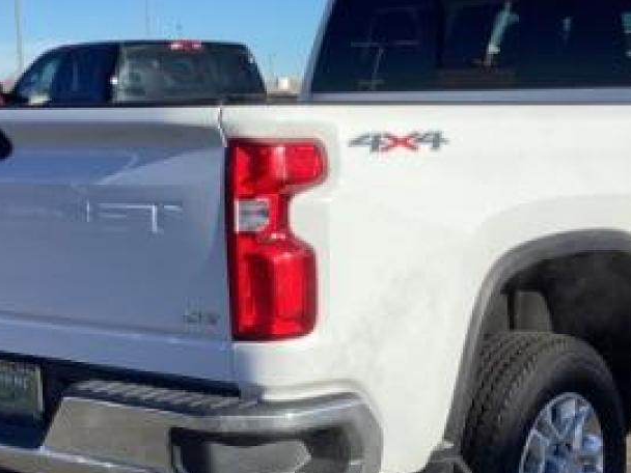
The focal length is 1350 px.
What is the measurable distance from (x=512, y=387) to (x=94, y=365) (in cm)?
113

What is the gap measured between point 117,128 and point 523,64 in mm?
2333

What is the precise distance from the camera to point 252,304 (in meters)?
3.13

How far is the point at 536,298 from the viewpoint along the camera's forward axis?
4.22 m

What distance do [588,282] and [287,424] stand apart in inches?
60.8

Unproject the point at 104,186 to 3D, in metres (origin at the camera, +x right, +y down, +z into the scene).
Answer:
(-0.52, -0.12, 3.38)

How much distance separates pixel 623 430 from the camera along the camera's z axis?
4.25 meters

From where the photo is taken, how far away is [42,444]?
3.50 metres

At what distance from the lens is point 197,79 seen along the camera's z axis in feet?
46.8

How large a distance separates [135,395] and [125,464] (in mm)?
171

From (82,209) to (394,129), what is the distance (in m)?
0.82

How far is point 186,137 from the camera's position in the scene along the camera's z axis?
3.19 m

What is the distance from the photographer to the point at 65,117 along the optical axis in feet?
11.3

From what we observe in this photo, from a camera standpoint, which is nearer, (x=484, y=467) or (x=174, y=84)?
(x=484, y=467)

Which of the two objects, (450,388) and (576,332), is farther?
(576,332)

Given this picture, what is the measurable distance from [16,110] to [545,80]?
2276 millimetres

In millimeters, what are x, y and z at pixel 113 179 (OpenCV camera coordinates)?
(-497, -139, 3361)

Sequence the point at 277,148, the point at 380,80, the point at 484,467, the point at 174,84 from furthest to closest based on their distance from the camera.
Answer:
1. the point at 174,84
2. the point at 380,80
3. the point at 484,467
4. the point at 277,148

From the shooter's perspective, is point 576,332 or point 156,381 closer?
point 156,381

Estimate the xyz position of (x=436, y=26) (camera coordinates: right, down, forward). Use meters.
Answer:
(0.50, -0.86, 5.50)

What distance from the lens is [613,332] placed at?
4378 millimetres

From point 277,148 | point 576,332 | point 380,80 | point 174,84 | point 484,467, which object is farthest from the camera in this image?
point 174,84

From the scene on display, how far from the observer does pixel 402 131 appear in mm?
3318
